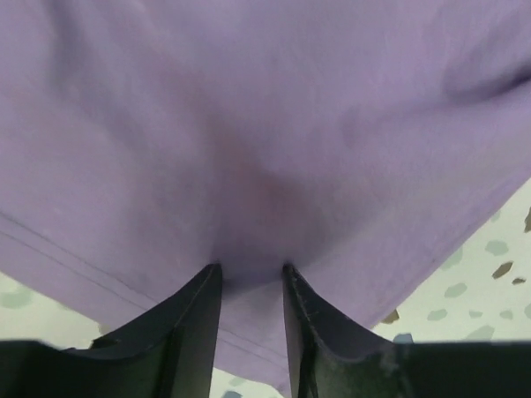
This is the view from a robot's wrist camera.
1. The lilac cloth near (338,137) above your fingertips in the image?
yes
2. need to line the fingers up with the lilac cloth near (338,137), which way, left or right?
right
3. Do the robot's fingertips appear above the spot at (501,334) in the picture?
yes
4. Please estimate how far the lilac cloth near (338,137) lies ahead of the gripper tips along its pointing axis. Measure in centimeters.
2.4 cm
